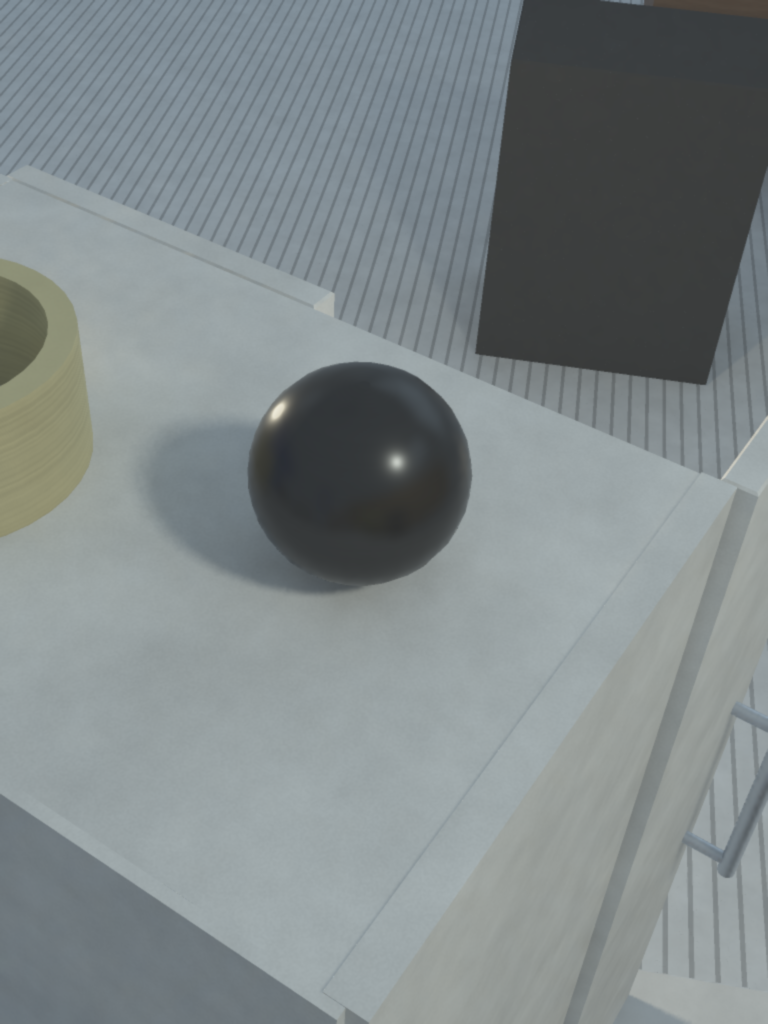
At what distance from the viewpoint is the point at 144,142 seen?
327.7cm

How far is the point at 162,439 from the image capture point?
43.9 cm

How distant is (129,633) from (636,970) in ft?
2.259

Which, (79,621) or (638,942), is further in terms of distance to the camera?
(638,942)

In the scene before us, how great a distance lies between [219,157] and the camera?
10.629 feet

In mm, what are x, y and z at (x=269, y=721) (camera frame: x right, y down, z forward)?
(-32, 58, 354)

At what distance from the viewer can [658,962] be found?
170.6 centimetres

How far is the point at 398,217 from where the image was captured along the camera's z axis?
3.070 meters

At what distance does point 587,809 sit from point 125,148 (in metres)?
3.072

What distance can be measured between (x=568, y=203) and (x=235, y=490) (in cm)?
210.7

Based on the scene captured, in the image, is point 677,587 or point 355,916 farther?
point 677,587

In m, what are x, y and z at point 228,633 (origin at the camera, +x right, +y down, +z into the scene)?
(-0.046, 0.036, 0.376)

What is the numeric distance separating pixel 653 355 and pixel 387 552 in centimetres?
234.1

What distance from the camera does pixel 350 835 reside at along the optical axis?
0.329 meters

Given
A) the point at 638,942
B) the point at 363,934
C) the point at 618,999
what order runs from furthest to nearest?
the point at 618,999 > the point at 638,942 > the point at 363,934

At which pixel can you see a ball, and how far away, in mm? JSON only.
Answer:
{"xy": [359, 473], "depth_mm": 347}

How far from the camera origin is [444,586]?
0.395 metres

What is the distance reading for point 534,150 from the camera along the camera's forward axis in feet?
7.704
